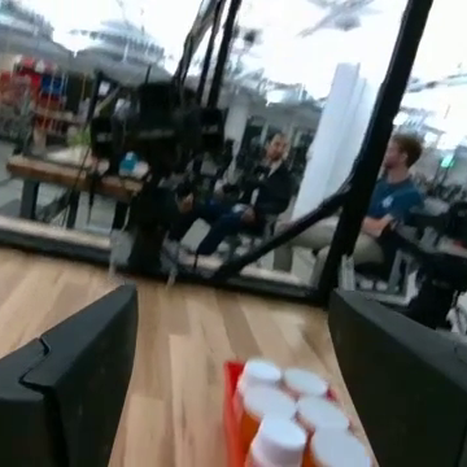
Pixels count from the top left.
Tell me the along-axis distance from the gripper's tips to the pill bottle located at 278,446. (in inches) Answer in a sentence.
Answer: In the gripper's forward direction, the gap from the tips to the pill bottle located at 278,446 measures 5.6 in.
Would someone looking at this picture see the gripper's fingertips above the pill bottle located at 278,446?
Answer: Yes.
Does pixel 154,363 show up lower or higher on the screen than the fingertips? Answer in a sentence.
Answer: Pixel 154,363 is lower in the shot.
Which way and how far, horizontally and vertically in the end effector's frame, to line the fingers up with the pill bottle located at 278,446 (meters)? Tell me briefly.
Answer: Move 0.046 m to the right and 0.196 m down.
